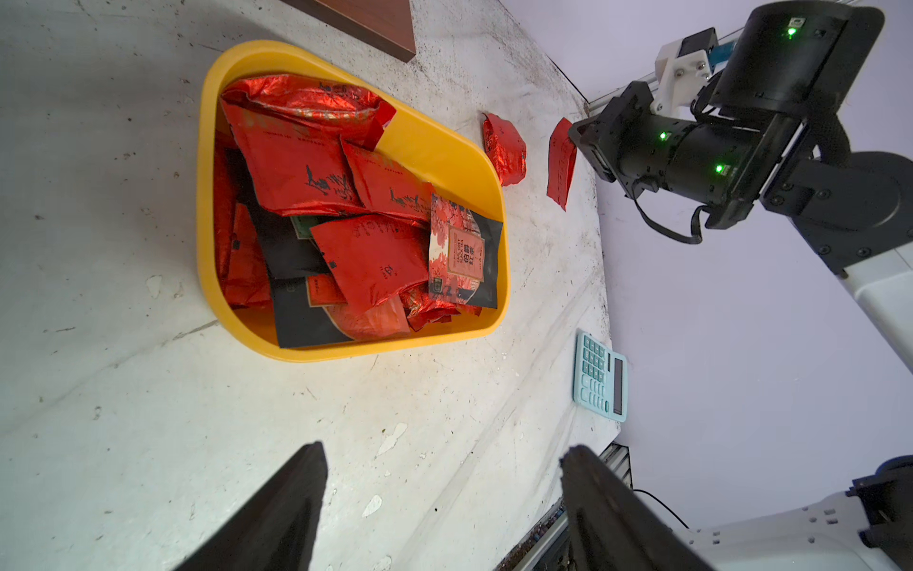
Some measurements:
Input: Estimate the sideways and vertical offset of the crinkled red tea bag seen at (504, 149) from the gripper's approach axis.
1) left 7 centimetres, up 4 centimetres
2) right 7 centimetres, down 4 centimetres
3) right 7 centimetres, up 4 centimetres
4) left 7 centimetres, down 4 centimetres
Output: 3
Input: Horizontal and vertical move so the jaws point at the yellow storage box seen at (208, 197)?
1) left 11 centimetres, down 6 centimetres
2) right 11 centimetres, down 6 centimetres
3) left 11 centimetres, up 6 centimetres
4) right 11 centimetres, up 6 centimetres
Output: 3
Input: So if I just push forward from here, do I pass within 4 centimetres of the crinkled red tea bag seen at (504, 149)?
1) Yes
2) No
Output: 2
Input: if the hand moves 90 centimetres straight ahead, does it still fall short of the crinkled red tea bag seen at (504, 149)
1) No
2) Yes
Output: 1
